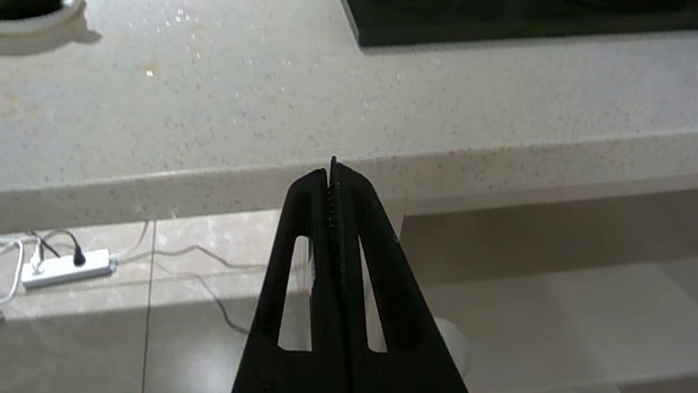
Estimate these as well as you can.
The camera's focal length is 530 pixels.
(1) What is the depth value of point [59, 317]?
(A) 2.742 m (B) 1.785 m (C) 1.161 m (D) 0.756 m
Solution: C
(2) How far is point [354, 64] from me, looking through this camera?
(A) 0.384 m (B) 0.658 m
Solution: A
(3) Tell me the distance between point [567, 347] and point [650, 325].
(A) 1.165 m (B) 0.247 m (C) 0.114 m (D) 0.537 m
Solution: C
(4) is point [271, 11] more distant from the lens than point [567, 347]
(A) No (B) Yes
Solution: A
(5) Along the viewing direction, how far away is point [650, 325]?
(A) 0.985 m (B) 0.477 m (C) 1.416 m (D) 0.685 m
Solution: D
